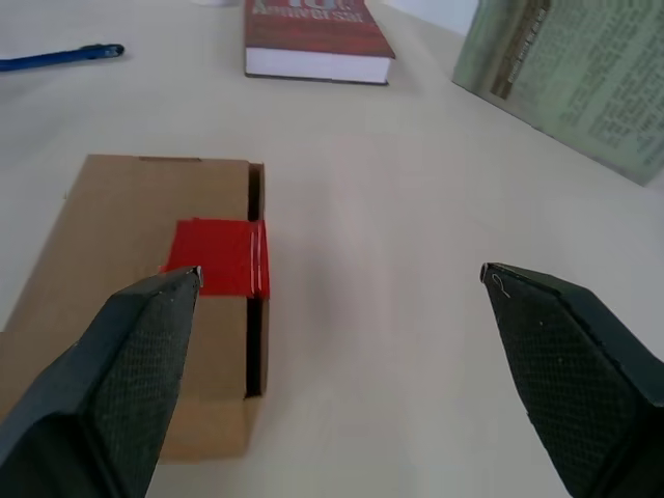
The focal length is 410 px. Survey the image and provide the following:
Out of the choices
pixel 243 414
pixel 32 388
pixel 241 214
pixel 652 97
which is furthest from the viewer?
pixel 652 97

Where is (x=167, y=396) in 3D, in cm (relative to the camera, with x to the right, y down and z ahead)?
(-3.1, 2.9, 8.0)

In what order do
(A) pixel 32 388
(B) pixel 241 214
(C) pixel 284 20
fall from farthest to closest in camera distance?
1. (C) pixel 284 20
2. (B) pixel 241 214
3. (A) pixel 32 388

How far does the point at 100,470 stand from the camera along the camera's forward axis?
0.06m

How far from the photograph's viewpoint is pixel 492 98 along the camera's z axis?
495mm

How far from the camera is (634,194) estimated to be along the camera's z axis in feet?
1.34

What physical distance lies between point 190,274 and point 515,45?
492 millimetres

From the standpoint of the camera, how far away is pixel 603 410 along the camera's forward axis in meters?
0.06

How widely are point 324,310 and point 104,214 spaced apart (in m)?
0.13

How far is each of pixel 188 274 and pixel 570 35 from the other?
1.574 ft

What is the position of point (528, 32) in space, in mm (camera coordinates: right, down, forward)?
(221, -235, 439)

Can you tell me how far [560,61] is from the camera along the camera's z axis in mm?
427

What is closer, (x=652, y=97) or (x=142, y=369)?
(x=142, y=369)

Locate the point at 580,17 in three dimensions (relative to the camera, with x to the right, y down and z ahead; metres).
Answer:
(0.253, -0.230, 0.400)

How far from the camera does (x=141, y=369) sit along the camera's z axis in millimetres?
69

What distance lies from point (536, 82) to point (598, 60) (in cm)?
6.0

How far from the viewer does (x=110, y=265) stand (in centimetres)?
18.3

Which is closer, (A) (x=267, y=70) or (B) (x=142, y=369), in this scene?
(B) (x=142, y=369)

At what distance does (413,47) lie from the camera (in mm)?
592

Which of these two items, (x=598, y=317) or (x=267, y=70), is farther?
(x=267, y=70)

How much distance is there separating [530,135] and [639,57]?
4.50 inches

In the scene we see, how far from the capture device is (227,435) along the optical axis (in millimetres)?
166
